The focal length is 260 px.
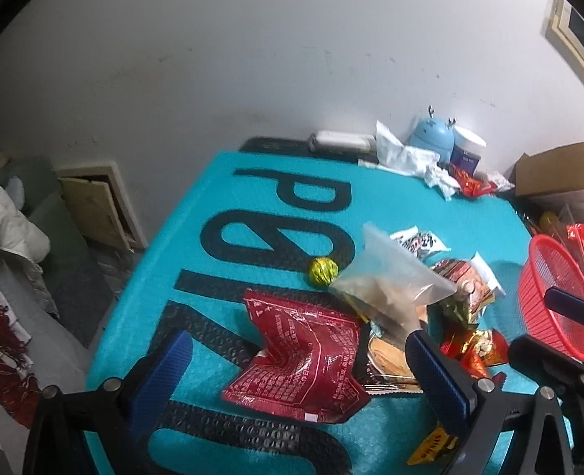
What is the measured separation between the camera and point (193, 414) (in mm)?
146

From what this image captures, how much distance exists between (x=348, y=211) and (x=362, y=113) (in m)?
0.251

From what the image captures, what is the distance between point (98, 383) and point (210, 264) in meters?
0.161

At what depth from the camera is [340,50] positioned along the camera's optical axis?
1.218 feet

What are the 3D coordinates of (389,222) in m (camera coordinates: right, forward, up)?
(0.126, 0.318, 0.021)

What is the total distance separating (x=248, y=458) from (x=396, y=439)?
0.368ft

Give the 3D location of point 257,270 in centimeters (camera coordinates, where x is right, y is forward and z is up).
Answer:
(-3.4, 24.9, -3.3)

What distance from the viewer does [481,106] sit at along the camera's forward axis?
0.367 metres

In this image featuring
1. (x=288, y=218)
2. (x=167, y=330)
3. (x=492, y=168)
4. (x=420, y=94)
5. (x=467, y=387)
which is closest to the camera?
(x=467, y=387)

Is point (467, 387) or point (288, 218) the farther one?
point (288, 218)

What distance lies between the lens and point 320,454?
132 millimetres

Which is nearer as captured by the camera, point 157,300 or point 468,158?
point 157,300

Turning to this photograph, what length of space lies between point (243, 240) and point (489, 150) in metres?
0.550

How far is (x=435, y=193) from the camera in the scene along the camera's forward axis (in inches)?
14.91

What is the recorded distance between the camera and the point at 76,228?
71.0 centimetres

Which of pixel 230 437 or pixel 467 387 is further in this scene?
pixel 230 437

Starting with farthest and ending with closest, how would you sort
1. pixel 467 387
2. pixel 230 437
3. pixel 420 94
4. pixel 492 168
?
pixel 492 168 > pixel 420 94 > pixel 230 437 > pixel 467 387

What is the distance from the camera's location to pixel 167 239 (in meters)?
0.265

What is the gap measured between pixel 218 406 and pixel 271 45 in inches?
21.00

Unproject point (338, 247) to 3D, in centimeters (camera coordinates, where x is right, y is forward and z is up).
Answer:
(5.1, 28.0, -1.0)

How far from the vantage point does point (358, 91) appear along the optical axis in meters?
0.420

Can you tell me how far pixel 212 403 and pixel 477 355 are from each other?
220 mm

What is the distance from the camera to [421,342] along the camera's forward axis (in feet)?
0.296
